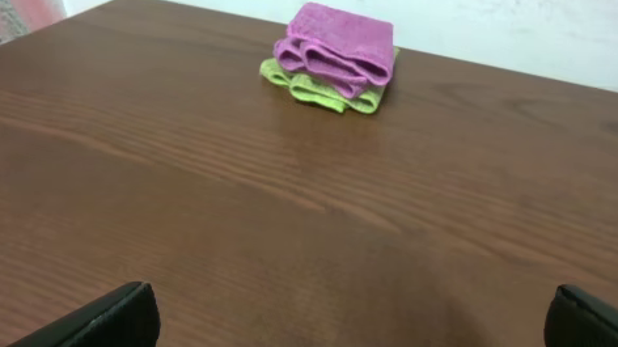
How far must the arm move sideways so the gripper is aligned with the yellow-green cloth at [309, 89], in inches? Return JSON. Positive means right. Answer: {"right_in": -1.6}
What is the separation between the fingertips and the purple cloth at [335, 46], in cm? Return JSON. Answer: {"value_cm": 35.7}
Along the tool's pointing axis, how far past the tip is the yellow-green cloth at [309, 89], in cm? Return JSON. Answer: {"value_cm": 35.6}
